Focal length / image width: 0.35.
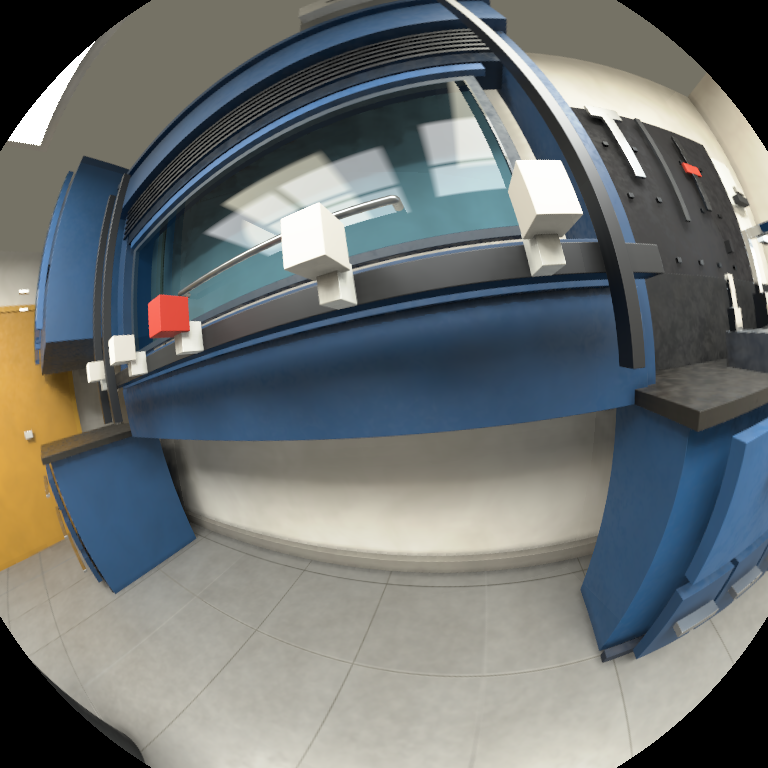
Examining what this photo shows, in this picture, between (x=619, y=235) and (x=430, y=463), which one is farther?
(x=430, y=463)

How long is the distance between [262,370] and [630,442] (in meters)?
1.137

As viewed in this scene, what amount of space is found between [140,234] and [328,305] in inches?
66.82

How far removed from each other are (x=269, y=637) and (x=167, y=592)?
804mm

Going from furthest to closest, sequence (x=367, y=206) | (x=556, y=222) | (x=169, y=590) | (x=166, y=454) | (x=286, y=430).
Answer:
(x=166, y=454)
(x=169, y=590)
(x=286, y=430)
(x=367, y=206)
(x=556, y=222)

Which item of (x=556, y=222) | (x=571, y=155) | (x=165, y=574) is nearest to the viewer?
(x=556, y=222)

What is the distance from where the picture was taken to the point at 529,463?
3.297 feet

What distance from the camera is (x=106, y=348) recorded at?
0.796m

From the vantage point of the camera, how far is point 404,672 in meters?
0.587

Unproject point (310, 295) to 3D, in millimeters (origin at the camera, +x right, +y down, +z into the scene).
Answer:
(-143, -172, 495)

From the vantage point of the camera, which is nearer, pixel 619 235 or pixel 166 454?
pixel 619 235

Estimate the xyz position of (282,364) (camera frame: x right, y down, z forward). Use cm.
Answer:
(-28.9, -5.6, 73.3)

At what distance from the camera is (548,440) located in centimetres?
97.0

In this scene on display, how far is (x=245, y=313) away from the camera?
1.790ft

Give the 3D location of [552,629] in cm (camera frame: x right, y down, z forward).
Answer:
(66.8, 97.3, 60.0)

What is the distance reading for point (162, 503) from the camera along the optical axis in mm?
1335

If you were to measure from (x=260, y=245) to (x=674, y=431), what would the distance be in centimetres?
120.8

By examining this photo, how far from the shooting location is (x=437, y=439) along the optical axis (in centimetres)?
110.2

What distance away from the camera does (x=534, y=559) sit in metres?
0.996

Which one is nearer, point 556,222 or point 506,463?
point 556,222

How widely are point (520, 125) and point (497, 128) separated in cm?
32.1

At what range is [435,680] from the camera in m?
0.530

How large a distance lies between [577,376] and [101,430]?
10.158ft
